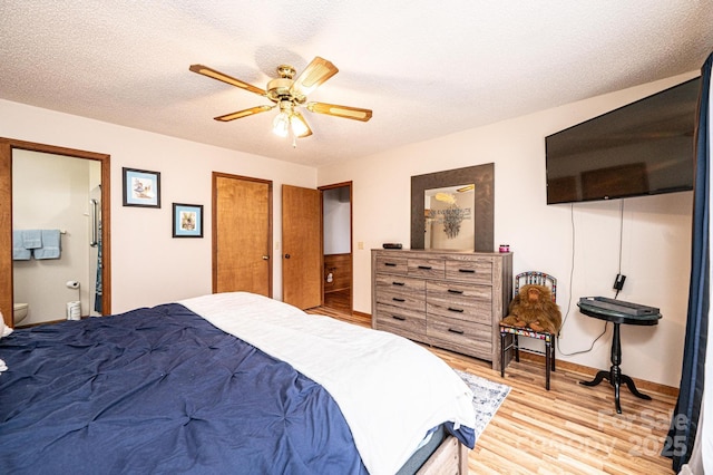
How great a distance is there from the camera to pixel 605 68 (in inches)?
81.0

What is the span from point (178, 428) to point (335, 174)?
4.18 metres

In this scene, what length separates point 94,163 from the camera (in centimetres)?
393

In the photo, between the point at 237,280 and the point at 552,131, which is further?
the point at 237,280

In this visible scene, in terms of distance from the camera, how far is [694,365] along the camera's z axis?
1486 mm

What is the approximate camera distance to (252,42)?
5.79ft

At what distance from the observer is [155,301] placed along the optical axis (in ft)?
11.0

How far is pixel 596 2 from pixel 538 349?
2.74 m

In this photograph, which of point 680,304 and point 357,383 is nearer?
point 357,383

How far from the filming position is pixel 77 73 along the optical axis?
2082 mm

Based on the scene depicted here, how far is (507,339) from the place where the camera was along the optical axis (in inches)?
109

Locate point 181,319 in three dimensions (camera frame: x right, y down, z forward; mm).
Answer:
(-1166, 544, 1925)

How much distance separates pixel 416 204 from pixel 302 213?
1901mm

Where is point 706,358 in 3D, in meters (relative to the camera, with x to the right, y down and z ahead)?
(1.67, 0.58, 1.38)

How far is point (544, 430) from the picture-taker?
189cm

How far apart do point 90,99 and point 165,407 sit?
9.41 ft

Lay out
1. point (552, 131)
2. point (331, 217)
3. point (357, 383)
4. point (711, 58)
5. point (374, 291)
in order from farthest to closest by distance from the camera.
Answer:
1. point (331, 217)
2. point (374, 291)
3. point (552, 131)
4. point (711, 58)
5. point (357, 383)

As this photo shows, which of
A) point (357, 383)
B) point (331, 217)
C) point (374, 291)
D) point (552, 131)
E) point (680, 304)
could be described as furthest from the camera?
point (331, 217)

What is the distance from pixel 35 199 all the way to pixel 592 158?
6201mm

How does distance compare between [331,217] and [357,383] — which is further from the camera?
[331,217]

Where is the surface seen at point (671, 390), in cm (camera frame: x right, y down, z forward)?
(243, 118, 224)

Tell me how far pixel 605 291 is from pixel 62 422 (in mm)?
3434

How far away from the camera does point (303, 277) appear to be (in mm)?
4695
